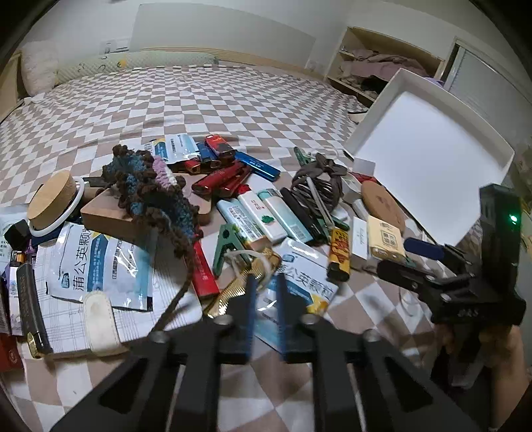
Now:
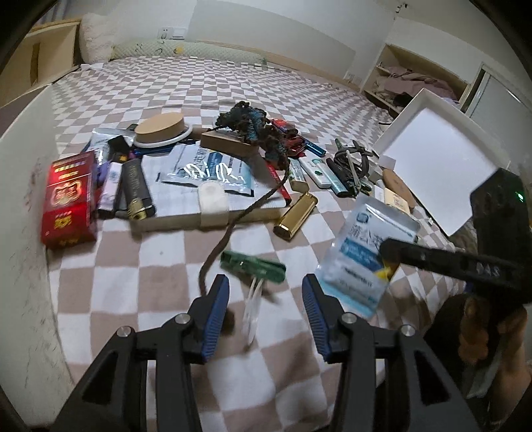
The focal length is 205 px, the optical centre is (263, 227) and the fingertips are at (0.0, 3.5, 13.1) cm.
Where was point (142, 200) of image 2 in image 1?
[34, 337]
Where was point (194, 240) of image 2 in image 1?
[99, 374]
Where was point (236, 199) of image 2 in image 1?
[129, 320]
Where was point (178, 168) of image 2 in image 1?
[62, 272]
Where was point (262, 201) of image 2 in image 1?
[166, 318]
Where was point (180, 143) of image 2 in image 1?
[67, 222]
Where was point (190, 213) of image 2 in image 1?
[80, 349]
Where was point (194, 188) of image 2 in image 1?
[80, 306]
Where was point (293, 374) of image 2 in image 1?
out of view
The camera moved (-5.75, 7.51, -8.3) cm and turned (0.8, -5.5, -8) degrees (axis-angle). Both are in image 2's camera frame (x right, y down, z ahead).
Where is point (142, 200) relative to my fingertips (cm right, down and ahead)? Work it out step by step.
Match in image 1: (34, 337)
Lens distortion: too large to triangulate
Depth by eye ≈ 14.8 cm
Right of the camera ≈ -10.1 cm
Down from the camera ≈ -2.3 cm
From the fingertips = (right, down, depth) − fingertips = (-10.1, -2.3, 14.8) − (0.0, 3.5, 13.1) = (-10.1, -5.8, 1.7) cm
Between the fingers? no
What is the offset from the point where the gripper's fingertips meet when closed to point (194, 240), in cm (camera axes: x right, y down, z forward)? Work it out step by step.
Match in image 1: (99, 374)
Lens distortion: too large to triangulate
Depth by eye ≈ 16.6 cm
Right of the camera ≈ -5.9 cm
Down from the camera ≈ 1.1 cm
From the fingertips = (right, down, depth) − fingertips = (-5.9, 1.1, 16.6) − (0.0, 3.5, 13.1) = (-5.9, -2.4, 3.5) cm
Between the fingers? no
